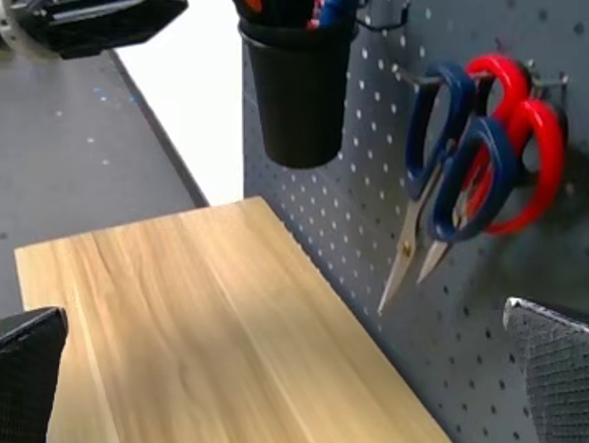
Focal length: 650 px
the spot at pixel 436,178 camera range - 35.8 cm
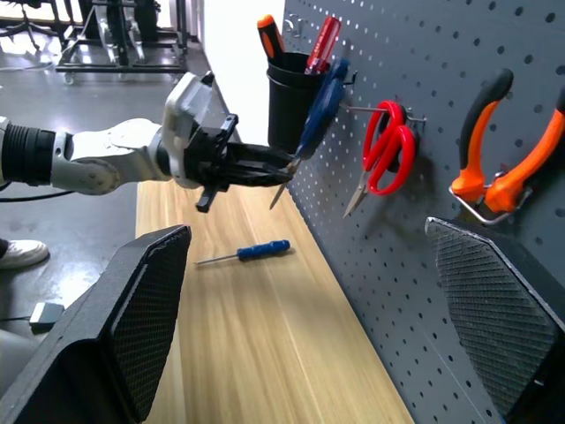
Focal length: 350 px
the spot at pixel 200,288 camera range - 49.5 cm
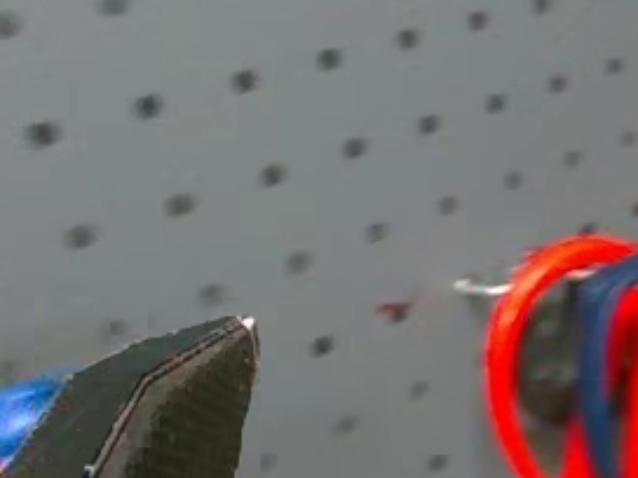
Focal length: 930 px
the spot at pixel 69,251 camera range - 23.1 cm
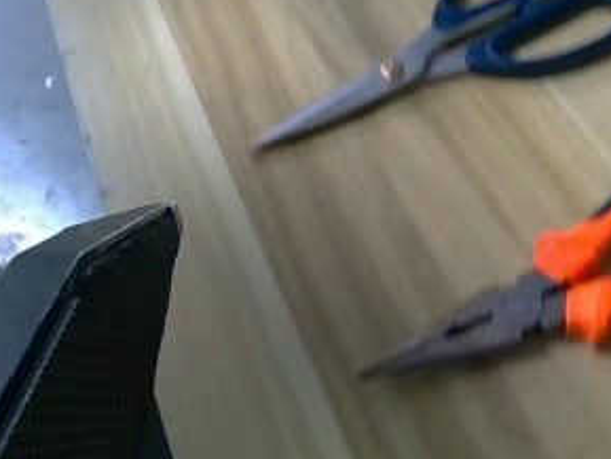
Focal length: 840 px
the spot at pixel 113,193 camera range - 36.7 cm
